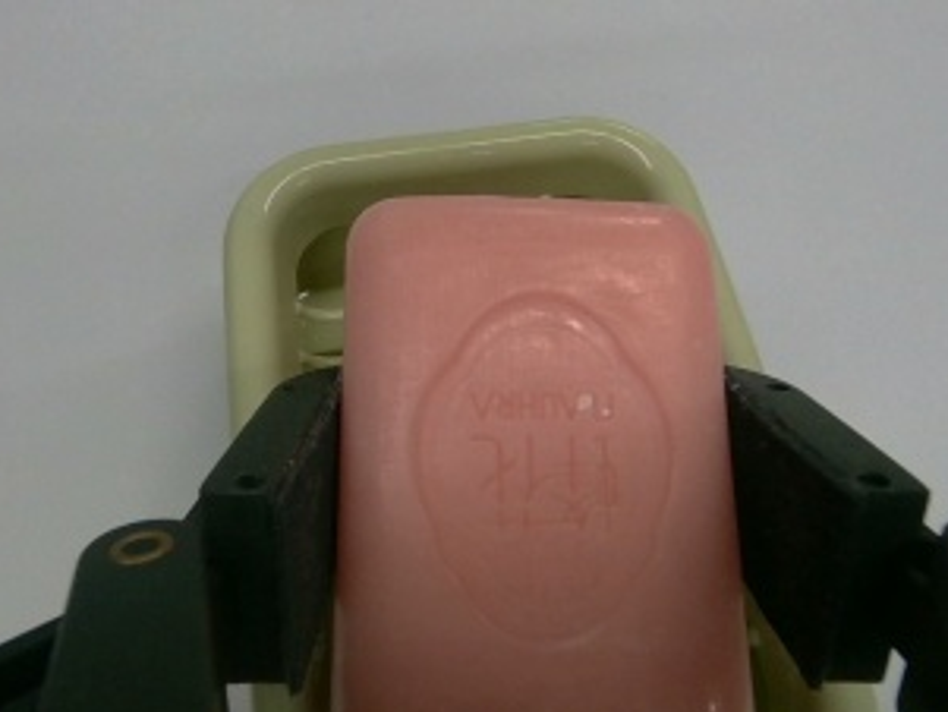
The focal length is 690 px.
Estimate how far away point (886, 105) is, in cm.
17.4
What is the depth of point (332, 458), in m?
0.083
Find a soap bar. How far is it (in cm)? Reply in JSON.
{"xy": [536, 631], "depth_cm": 7.7}
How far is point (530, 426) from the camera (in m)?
0.082
